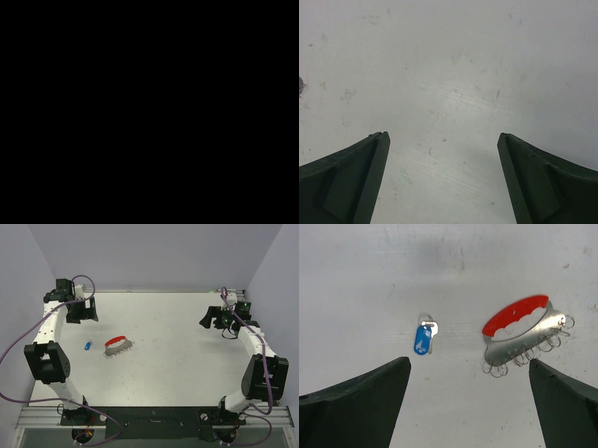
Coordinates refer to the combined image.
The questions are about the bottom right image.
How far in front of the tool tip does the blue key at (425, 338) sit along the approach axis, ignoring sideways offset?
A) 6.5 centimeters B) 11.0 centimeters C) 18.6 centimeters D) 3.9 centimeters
B)
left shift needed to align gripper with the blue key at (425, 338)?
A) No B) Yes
B)
